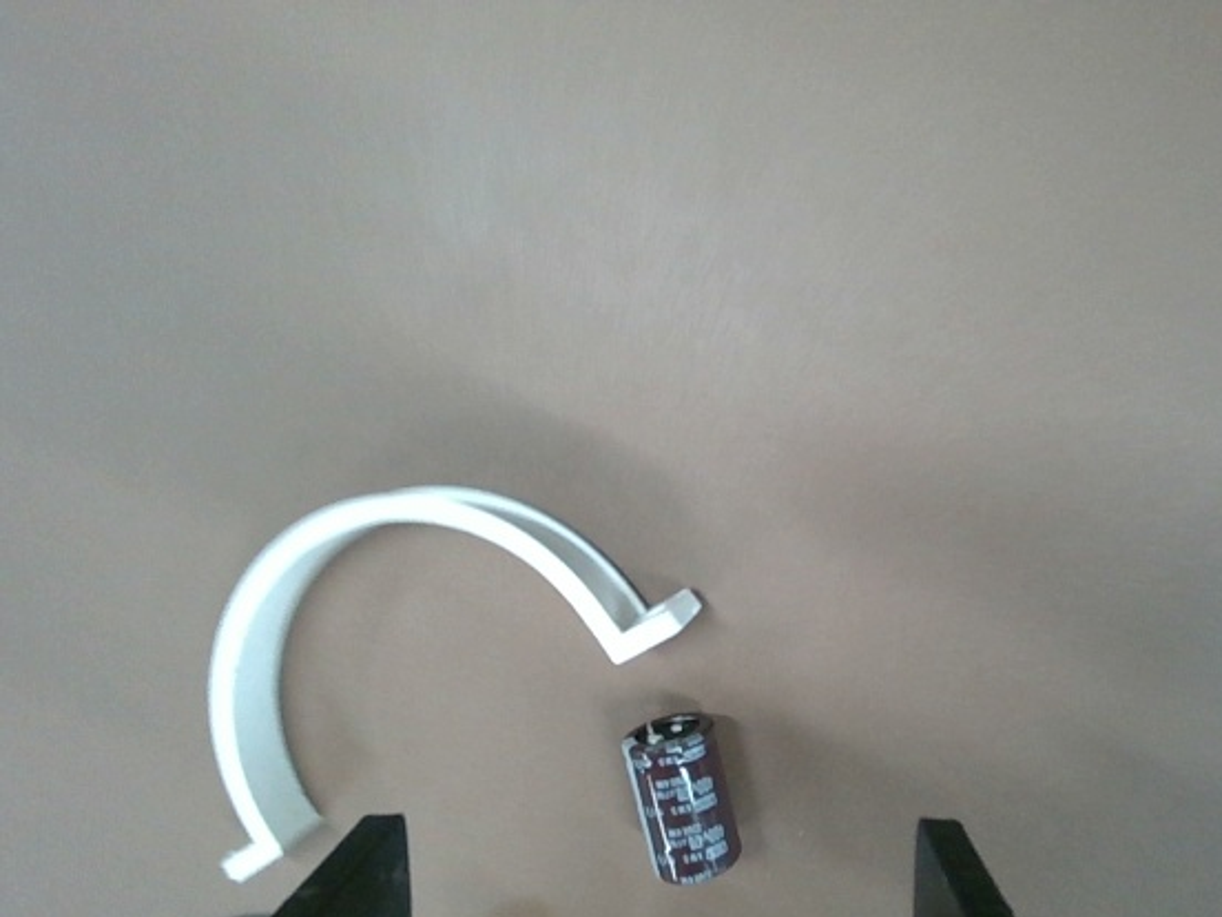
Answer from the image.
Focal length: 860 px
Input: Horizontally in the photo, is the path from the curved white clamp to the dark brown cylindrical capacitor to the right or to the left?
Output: Right.
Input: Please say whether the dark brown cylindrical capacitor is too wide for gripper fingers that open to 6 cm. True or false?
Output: False.
